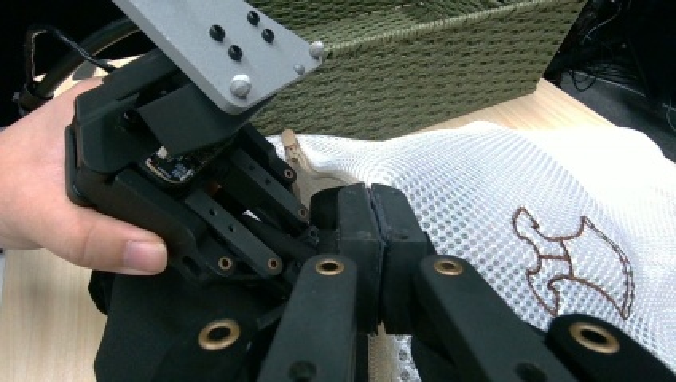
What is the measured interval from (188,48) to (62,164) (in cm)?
9.1

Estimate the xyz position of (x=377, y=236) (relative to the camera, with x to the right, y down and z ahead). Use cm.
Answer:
(0.9, 1.1, 8.2)

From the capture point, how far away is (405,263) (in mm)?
80

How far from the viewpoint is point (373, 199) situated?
0.349 feet

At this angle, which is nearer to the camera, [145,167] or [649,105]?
[145,167]

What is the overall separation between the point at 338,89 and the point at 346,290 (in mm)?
241

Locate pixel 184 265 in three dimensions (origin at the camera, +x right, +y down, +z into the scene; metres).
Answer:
(-0.059, 0.029, 0.134)

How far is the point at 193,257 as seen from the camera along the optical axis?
131mm

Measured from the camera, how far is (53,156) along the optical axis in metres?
0.14

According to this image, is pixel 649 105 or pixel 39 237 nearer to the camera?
pixel 39 237

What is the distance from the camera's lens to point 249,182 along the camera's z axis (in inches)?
6.36

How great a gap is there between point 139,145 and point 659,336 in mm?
269

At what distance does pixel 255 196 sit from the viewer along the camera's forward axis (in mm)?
166

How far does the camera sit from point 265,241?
16.1cm

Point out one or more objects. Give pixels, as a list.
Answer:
- mesh bag (493, 183)

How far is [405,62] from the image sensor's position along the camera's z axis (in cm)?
29.6

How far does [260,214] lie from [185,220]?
0.05 m

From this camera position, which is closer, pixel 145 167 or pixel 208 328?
pixel 208 328
